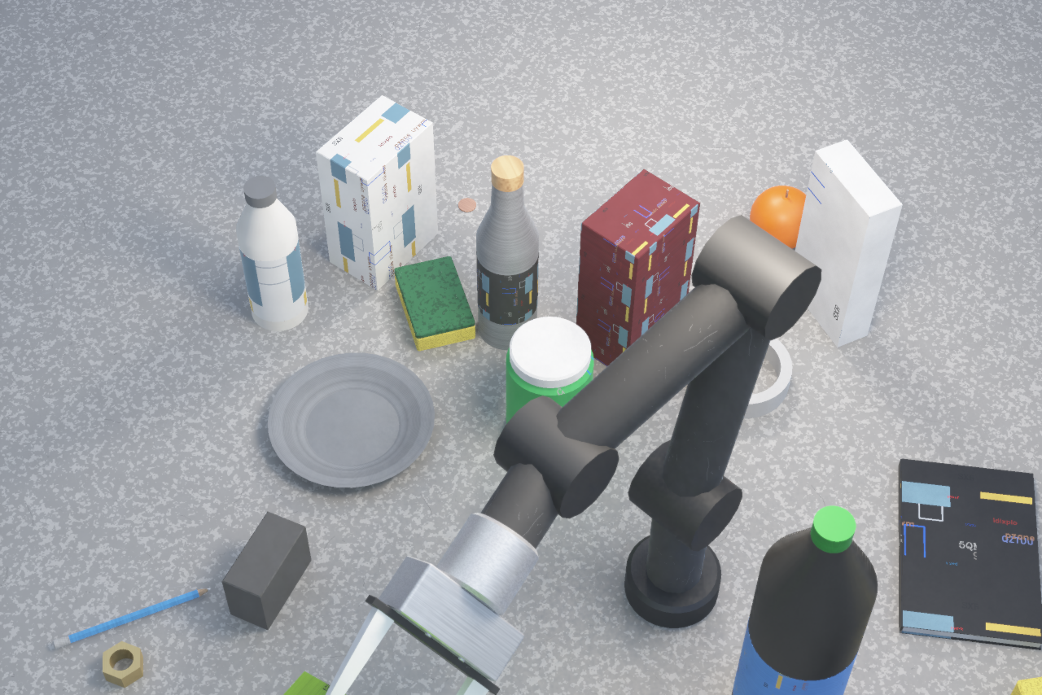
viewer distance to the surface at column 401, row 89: 1.92 m
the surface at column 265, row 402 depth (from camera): 1.64 m
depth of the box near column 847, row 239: 1.59 m
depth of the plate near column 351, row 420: 1.62 m
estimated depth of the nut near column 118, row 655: 1.46 m
